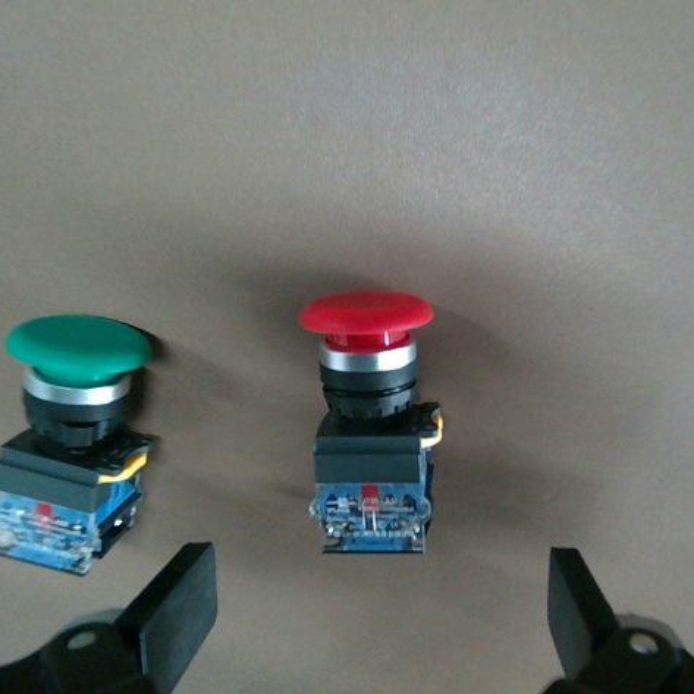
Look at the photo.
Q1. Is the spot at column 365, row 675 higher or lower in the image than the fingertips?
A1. lower

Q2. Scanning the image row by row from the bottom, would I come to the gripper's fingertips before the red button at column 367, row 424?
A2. yes

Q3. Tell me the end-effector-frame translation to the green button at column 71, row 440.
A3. left by 0.096 meters, up by 0.033 meters and forward by 0.011 meters

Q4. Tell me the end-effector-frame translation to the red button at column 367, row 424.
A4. left by 0.006 meters, up by 0.037 meters and forward by 0.013 meters

